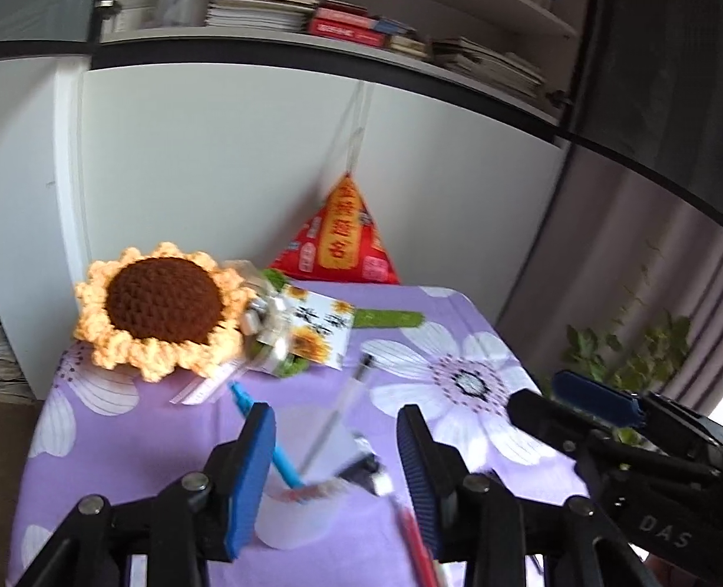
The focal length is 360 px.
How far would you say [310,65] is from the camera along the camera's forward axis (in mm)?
545

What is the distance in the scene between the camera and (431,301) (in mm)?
571

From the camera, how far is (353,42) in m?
0.543

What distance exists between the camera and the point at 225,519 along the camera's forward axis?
62mm

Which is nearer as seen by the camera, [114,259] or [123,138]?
[123,138]

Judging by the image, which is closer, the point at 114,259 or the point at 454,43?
the point at 114,259

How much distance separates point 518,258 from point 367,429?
30.59 inches

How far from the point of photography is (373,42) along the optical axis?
1.808 ft

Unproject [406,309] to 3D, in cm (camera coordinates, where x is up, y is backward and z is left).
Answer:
(-2.4, -53.1, -6.6)

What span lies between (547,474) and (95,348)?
483 millimetres

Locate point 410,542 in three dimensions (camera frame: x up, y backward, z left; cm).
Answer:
(-19.8, -23.8, -4.3)

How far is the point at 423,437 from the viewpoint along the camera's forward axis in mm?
91

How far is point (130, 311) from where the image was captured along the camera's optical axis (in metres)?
0.298

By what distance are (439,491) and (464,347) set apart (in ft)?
1.438

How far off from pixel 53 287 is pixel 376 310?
24.43 inches

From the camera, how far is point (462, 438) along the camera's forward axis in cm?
34.8

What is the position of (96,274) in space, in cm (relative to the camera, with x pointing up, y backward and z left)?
(2.9, -33.8, 30.7)

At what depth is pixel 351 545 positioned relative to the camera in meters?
0.229

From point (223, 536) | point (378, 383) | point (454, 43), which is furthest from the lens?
point (454, 43)

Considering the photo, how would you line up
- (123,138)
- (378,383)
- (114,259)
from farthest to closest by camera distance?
(114,259) → (123,138) → (378,383)

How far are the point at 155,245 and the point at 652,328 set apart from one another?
1.031m

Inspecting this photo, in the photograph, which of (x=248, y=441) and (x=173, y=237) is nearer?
(x=248, y=441)

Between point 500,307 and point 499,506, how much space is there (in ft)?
3.441
